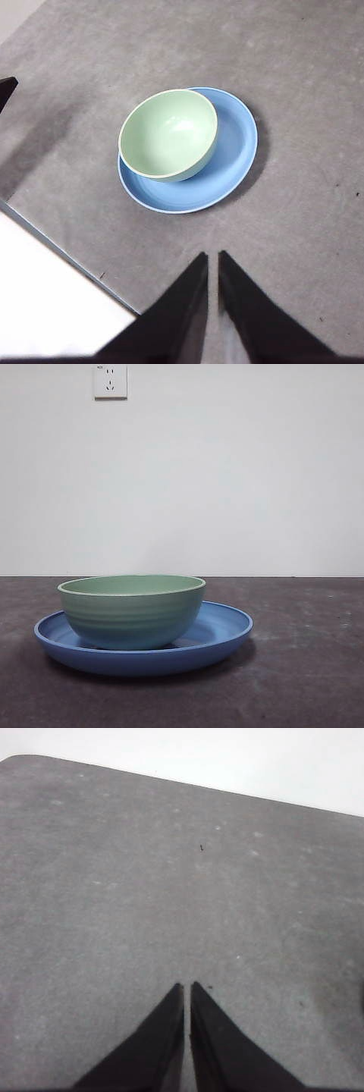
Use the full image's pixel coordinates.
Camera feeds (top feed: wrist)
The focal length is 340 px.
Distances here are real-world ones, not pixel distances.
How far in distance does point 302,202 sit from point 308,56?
9.17 inches

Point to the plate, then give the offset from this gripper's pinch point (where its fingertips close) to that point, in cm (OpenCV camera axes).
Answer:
(230, 148), offset (5.4, -7.5, 33.8)

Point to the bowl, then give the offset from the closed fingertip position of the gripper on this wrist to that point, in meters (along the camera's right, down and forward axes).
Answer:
[168,134], offset (-0.031, -0.097, 0.371)

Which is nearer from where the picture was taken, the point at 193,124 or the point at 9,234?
the point at 193,124

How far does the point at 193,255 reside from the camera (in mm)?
421

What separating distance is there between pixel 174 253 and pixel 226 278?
1.114 feet

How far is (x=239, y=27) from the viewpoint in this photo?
56.2cm

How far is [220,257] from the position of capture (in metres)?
0.12

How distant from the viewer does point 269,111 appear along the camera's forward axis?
47.4 centimetres

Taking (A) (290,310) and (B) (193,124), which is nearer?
(A) (290,310)

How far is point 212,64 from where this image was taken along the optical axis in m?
0.55

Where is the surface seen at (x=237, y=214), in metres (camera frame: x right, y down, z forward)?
(0.070, 0.041, 0.423)

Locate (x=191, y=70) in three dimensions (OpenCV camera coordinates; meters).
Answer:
(0.016, -0.182, 0.557)

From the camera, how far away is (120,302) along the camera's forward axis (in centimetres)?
43.1

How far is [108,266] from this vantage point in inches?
17.88

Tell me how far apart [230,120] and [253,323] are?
1.384 ft

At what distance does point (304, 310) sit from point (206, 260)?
289 mm

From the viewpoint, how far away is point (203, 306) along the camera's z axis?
0.10 metres

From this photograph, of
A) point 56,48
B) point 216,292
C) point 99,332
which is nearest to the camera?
point 216,292
